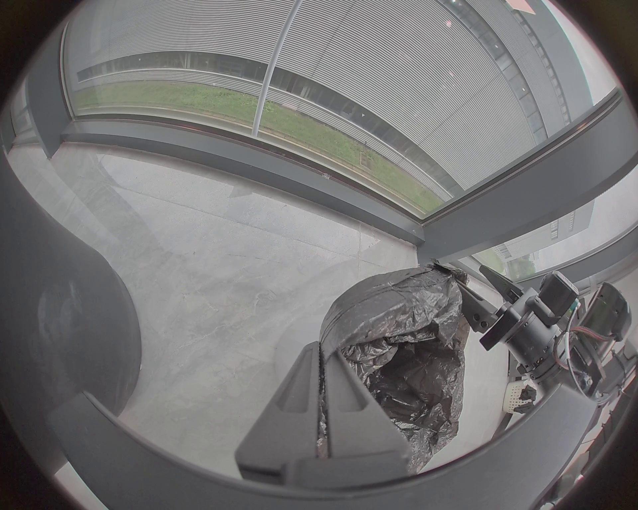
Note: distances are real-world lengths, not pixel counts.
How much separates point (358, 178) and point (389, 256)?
25.5 cm

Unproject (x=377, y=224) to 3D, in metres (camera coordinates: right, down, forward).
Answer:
(0.173, -0.096, 0.499)

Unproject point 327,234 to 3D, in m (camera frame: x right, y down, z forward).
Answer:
(0.020, -0.056, 0.429)

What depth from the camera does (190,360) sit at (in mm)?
226

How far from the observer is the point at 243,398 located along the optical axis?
0.24 meters

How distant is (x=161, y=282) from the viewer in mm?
241

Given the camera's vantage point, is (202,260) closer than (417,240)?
Yes

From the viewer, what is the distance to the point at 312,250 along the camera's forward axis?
0.40 metres

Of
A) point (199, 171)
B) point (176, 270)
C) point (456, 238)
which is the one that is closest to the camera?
point (176, 270)

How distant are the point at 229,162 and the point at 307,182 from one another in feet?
0.62

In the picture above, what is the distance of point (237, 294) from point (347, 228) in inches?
12.52

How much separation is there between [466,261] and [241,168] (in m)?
0.99

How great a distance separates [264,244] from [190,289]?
0.17m

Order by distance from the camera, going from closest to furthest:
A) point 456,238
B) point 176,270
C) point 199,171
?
1. point 176,270
2. point 199,171
3. point 456,238

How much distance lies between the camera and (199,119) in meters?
0.30

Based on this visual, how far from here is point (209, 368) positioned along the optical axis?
0.23 metres

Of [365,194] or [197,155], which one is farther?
[365,194]

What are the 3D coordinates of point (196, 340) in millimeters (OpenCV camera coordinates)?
(-213, 145, 241)

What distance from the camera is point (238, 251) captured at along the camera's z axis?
1.062 feet

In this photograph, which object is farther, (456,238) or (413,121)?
(456,238)

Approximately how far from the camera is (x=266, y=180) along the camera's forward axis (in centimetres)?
38.2

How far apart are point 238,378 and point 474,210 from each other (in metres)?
0.72

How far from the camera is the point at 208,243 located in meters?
0.30
